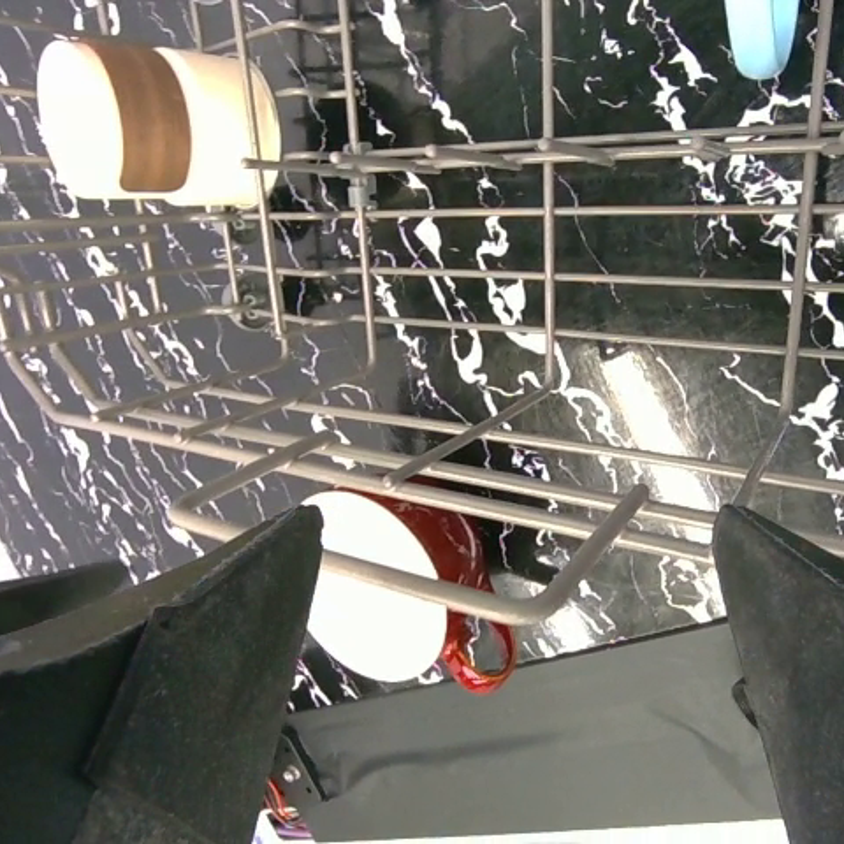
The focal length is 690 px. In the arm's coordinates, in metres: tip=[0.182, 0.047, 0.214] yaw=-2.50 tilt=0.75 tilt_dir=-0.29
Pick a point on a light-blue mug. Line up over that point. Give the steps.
Light-blue mug: pixel (763, 37)
Going straight down, the gripper lands at: (734, 359)
Gap right in the image ≈ 0.018 m
Gap up in the image ≈ 0.118 m
Image right, in the arm's axes = (cos(yaw), sin(yaw)) = (cos(-2.50), sin(-2.50)) = (-0.801, -0.598)
Image up, in the arm's axes = (-sin(yaw), cos(yaw)) = (0.598, -0.801)
Move = gap right · image right + gap up · image up = 0.018 · (-0.801, -0.598) + 0.118 · (0.598, -0.801) = (0.056, -0.105) m
Target = tip + move = (0.182, 0.047) + (0.056, -0.105) = (0.238, -0.058) m
Distance to move = √(0.056² + (-0.105)²) = 0.119 m
Lined up before moving (within 0.02 m)? 0.119 ≥ 0.02, so no
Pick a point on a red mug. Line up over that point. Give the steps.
Red mug: pixel (375, 635)
Going straight down, the gripper lands at: (734, 359)
Gap right in the image ≈ -0.161 m
Gap up in the image ≈ -0.151 m
Image right, in the arm's axes = (cos(yaw), sin(yaw)) = (cos(-2.50), sin(-2.50)) = (-0.801, -0.598)
Image up, in the arm's axes = (-sin(yaw), cos(yaw)) = (0.598, -0.801)
Move = gap right · image right + gap up · image up = -0.161 · (-0.801, -0.598) + (-0.151) · (0.598, -0.801) = (0.039, 0.217) m
Target = tip + move = (0.182, 0.047) + (0.039, 0.217) = (0.221, 0.264) m
Distance to move = √(0.039² + 0.217²) = 0.220 m
Lined up before moving (within 0.02 m)? 0.220 ≥ 0.02, so no
